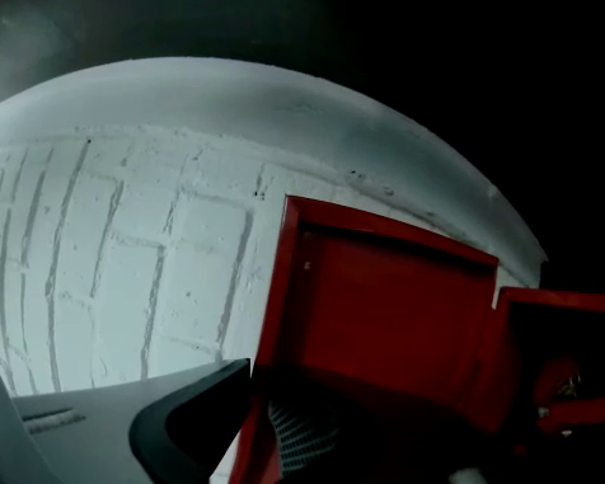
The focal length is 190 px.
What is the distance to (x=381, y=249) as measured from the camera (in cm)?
12.1

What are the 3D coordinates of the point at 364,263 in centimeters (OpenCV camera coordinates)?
(3.8, 1.3, 11.7)

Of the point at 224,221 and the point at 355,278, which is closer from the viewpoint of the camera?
the point at 355,278

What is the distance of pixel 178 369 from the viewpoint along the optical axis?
0.121 metres

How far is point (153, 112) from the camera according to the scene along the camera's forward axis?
0.425ft

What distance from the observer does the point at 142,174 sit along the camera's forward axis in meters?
0.131

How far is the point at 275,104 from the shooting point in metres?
0.149

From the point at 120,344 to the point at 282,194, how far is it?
202 millimetres

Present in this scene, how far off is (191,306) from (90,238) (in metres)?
0.118

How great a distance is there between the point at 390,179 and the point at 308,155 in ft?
0.273

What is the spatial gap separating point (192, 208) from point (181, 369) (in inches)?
5.58

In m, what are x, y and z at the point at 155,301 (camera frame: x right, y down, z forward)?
(-0.120, 0.047, 0.123)

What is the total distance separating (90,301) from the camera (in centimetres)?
10.3

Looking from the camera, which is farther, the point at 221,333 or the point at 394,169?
the point at 394,169

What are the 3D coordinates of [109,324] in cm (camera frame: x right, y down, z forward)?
(-16.9, 6.9, 10.6)

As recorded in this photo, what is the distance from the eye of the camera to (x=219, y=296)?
0.458 feet

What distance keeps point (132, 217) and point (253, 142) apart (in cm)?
12.3

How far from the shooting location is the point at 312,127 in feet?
0.526

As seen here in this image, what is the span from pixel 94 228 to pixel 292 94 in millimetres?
213

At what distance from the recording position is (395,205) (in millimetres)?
190

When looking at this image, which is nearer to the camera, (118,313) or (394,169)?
(118,313)
